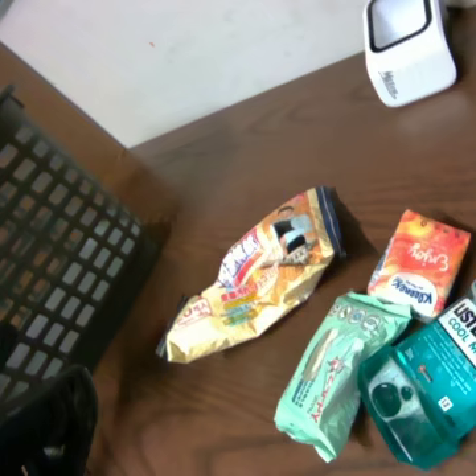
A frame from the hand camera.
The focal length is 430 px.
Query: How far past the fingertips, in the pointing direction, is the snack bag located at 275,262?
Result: 27.0 centimeters
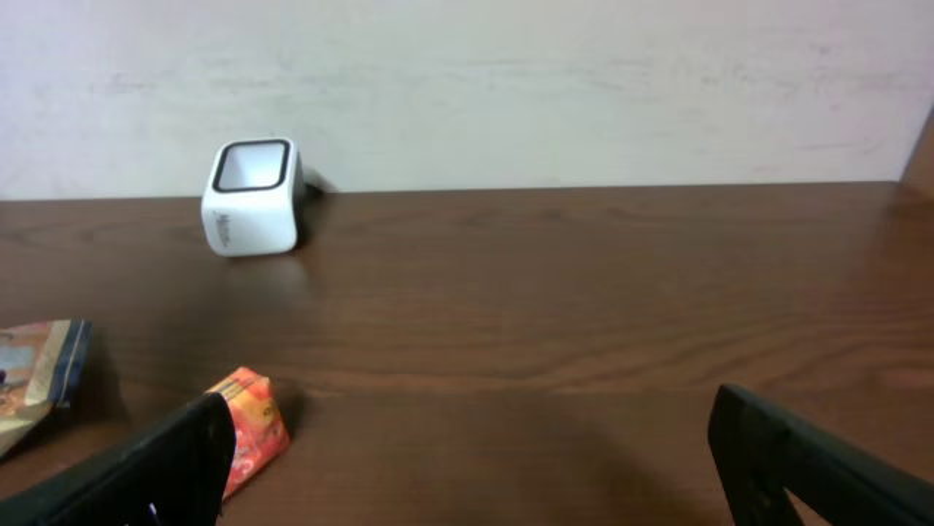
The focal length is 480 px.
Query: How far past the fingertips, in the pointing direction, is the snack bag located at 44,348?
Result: 18.2 centimeters
